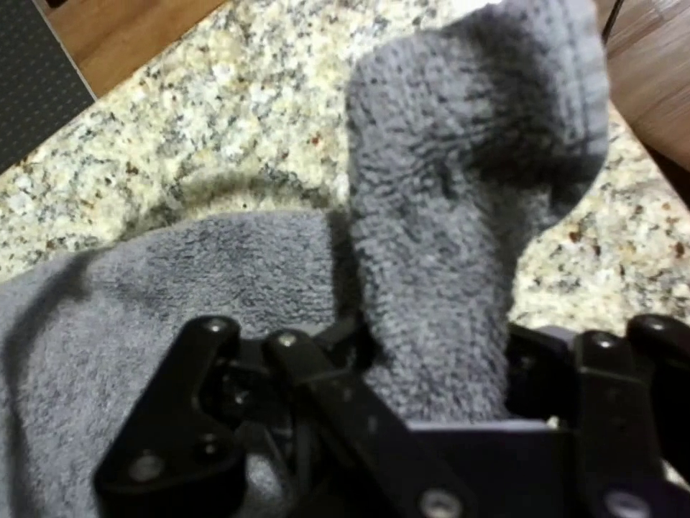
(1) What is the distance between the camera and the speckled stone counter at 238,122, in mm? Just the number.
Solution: 254
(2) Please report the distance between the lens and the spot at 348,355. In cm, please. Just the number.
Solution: 11.9
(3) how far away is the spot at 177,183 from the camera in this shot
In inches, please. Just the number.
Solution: 10.1
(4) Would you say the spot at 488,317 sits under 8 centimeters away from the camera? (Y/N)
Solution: N
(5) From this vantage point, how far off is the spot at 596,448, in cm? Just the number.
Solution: 8.3
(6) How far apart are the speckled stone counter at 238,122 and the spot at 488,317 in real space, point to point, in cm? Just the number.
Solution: 17.3
